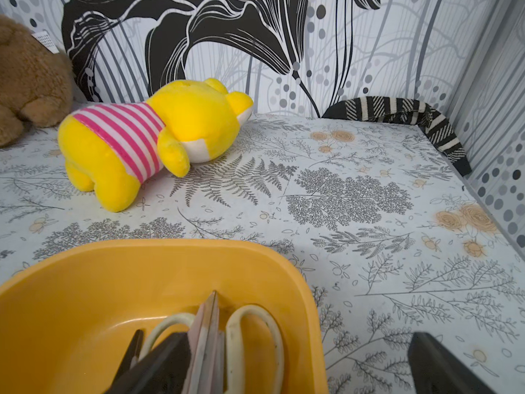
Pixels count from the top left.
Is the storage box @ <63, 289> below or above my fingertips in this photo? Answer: In the photo, the storage box @ <63, 289> is above the fingertips.
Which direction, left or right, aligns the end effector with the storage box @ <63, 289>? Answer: Left.
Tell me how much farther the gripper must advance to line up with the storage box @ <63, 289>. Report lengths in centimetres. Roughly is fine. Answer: 4 centimeters in the pointing direction.
